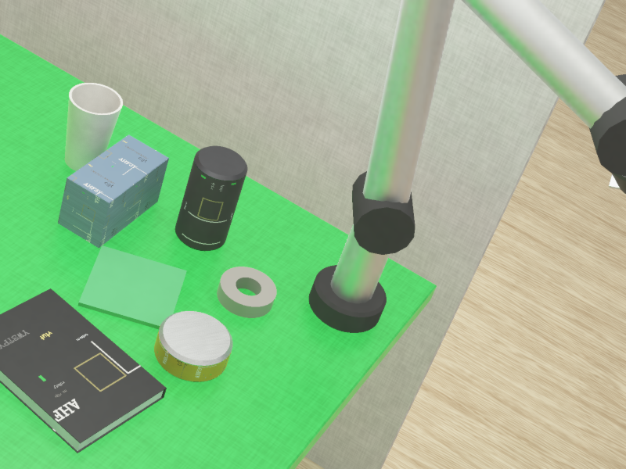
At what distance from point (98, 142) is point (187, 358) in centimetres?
35.8

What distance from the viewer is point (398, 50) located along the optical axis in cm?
136.4

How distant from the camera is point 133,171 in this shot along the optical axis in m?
1.59

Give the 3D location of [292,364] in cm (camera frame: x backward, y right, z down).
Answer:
(-151.7, -2.4, 15.2)

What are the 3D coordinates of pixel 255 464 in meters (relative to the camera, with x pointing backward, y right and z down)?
(-1.387, -0.061, 0.246)

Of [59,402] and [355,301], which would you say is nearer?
[59,402]

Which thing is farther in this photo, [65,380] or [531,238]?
[531,238]

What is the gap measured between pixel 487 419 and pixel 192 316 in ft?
3.67

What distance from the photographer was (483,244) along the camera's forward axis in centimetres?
188.6

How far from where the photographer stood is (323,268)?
1.67 meters

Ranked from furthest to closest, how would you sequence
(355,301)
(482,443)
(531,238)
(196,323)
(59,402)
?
(531,238), (482,443), (355,301), (196,323), (59,402)

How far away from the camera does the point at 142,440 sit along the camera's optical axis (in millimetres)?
1369

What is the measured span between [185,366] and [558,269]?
1.62 m

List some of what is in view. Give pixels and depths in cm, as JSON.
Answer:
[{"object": "cup", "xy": [90, 122], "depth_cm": 161.7}, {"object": "book", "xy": [70, 371], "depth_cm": 139.2}]

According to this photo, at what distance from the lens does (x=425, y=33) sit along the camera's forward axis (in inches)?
52.64

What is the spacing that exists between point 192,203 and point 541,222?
62.28 inches

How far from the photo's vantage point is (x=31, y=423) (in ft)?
4.42

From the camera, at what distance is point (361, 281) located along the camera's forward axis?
5.097 ft
